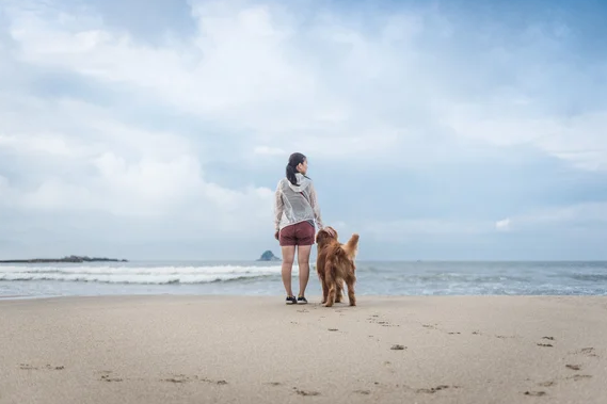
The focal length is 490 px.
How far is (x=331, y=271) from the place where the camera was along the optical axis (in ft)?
21.2

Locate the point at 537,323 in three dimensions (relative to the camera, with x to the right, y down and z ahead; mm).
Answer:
(2341, 1220, 4835)

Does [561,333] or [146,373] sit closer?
[146,373]

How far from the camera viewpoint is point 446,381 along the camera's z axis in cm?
269

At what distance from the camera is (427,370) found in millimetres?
2911

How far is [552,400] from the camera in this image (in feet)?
7.78

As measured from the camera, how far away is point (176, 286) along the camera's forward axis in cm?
1507

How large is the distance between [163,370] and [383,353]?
4.84 feet

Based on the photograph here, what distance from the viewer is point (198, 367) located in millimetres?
3051

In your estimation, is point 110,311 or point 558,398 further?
point 110,311

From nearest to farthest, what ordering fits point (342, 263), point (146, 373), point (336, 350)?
point (146, 373)
point (336, 350)
point (342, 263)

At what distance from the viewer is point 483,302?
6.93m

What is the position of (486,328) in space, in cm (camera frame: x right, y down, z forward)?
(169, 117, 444)

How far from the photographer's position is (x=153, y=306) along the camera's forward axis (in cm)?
684

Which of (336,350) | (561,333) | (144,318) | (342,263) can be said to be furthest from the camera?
(342,263)

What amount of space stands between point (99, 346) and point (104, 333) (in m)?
0.69

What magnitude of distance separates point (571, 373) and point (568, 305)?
159 inches

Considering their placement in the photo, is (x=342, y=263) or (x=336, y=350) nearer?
(x=336, y=350)

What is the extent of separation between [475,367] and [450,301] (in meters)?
4.32

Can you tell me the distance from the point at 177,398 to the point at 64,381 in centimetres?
81

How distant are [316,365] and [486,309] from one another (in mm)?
3636

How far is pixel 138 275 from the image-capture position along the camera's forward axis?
2053 cm

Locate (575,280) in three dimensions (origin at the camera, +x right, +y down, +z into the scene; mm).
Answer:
(9475, 2756, 16798)
